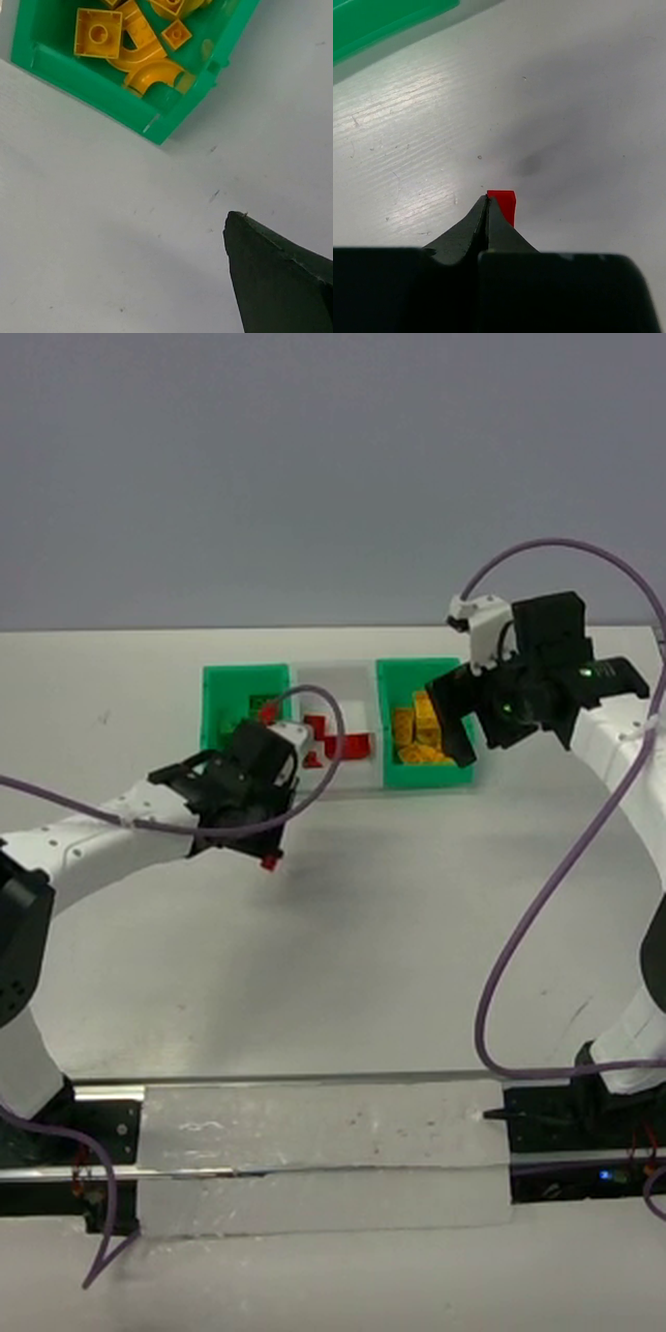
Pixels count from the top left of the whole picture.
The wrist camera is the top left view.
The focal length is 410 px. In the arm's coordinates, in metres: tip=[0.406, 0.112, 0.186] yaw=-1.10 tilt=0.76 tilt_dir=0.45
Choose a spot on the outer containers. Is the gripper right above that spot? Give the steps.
Outer containers: at (92, 79)
Spot straight below the gripper: (112, 166)
Gap right in the picture ≈ -0.013 m
Gap up in the picture ≈ 0.064 m
Picture right, in the arm's axes = (cos(yaw), sin(yaw)) = (cos(-1.10), sin(-1.10)) = (0.454, -0.891)
Picture up, in the arm's axes = (-sin(yaw), cos(yaw)) = (0.891, 0.454)
Move = gap right × picture right + gap up × picture up = -0.013 × (0.454, -0.891) + 0.064 × (0.891, 0.454) = (0.051, 0.041) m
Goal = tip + move = (0.406, 0.112) + (0.051, 0.041) = (0.457, 0.153) m
Distance to move = √(0.051² + 0.041²) = 0.065 m
Lined up (within 0.02 m)? 0.065 ≥ 0.02, so no
